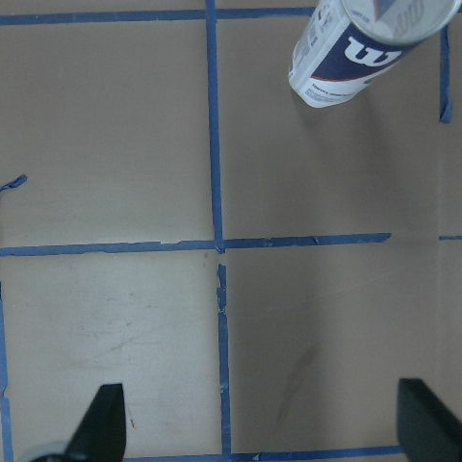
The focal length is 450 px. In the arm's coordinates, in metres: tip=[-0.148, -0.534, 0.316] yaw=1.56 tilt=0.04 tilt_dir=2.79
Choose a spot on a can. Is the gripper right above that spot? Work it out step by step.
Can: pixel (353, 40)
Where the gripper would land: (230, 266)
Offset right in the image ≈ 0.074 m
Offset up in the image ≈ 0.171 m
Image right, in the arm's axes = (cos(yaw), sin(yaw)) = (cos(1.56), sin(1.56)) = (0.011, 1.000)
Image up, in the arm's axes = (-sin(yaw), cos(yaw)) = (-1.000, 0.011)
Move = offset right × image right + offset up × image up = 0.074 × (0.011, 1.000) + 0.171 × (-1.000, 0.011) = (-0.170, 0.076) m
New position = tip + move = (-0.148, -0.534) + (-0.170, 0.076) = (-0.318, -0.458) m
Length of the move = √((-0.170)² + 0.076²) = 0.186 m
Lined up (within 0.02 m)? 0.186 ≥ 0.02, so no
